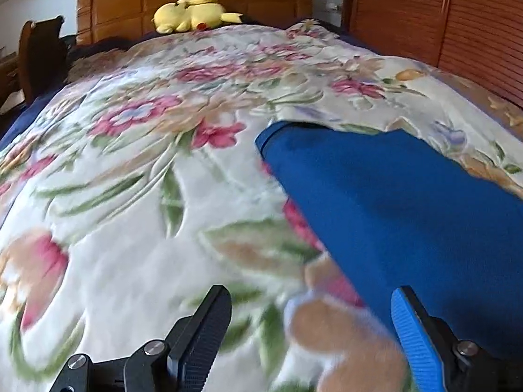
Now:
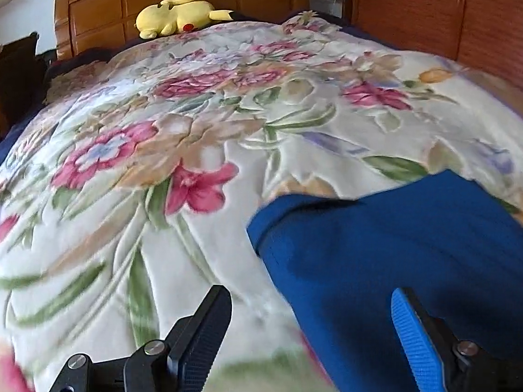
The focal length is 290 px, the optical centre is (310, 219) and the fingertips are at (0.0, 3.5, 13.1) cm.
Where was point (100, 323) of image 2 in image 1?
[137, 206]
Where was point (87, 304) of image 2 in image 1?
[126, 197]
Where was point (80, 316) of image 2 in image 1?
[120, 204]
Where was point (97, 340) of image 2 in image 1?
[133, 217]
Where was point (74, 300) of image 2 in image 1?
[115, 195]
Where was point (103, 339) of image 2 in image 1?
[139, 214]
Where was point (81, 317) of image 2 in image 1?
[121, 204]
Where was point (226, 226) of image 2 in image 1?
[238, 154]
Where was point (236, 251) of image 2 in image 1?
[244, 165]
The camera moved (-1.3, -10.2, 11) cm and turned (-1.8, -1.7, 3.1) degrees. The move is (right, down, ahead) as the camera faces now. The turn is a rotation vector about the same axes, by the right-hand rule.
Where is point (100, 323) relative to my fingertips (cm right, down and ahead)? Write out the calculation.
Match in image 1: (137, 206)
Lens distortion: too large to triangulate
Estimated depth ≈ 18.4 cm
Right of the camera ≈ -17.7 cm
Down from the camera ≈ 8.8 cm
Offset = (right, down, depth) - fingertips = (-17.7, 8.8, 18.4) - (0.0, 3.5, 13.1) = (-17.7, 5.3, 5.3) cm
Would the fingertips close on that exact spot? no
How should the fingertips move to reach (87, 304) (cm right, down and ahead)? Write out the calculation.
Match in image 1: (126, 197)
Lens distortion: too large to triangulate
Estimated depth ≈ 19.5 cm
Right of the camera ≈ -20.2 cm
Down from the camera ≈ 7.7 cm
Offset = (right, down, depth) - fingertips = (-20.2, 7.7, 19.5) - (0.0, 3.5, 13.1) = (-20.2, 4.2, 6.4) cm
Would the fingertips close on that exact spot? no
